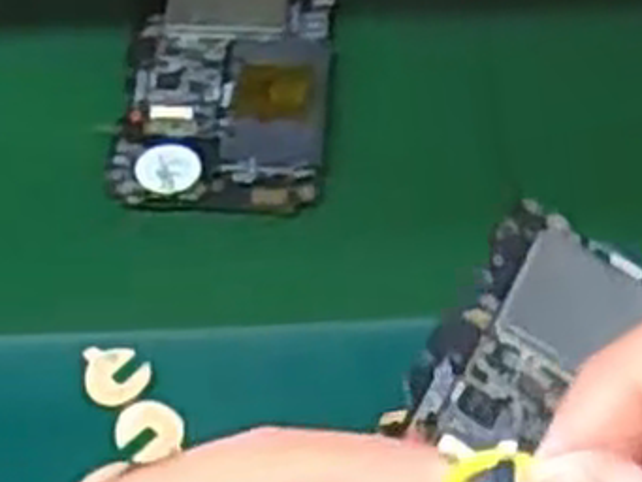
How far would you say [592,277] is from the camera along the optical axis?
0.318 m

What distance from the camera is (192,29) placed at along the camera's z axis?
0.489 metres

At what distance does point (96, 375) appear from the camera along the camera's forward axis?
0.388m

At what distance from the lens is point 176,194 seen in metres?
0.444

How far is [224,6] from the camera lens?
49.4 cm

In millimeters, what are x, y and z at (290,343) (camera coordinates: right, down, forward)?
(-8, 28, 391)

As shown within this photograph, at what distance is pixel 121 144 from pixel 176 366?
0.317ft

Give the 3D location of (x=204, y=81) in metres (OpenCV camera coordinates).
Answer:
(-0.038, -0.052, 0.473)

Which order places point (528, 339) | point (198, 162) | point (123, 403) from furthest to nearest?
point (198, 162)
point (123, 403)
point (528, 339)

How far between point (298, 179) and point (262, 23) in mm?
70

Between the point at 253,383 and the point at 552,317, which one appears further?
the point at 253,383

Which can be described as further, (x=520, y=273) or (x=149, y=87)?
(x=149, y=87)

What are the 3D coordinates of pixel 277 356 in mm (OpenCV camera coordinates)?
(-12, 31, 390)

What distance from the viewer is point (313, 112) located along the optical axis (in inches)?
18.22

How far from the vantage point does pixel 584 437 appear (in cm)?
23.2

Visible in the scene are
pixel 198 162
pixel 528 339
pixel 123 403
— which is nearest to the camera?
pixel 528 339

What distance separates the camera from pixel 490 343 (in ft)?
0.960

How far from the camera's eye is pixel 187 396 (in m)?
0.384

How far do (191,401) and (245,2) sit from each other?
16.7 cm

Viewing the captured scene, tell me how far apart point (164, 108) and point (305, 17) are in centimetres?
6.2

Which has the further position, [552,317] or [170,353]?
[170,353]

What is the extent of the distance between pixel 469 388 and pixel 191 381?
123 millimetres

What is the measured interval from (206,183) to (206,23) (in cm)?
7.0
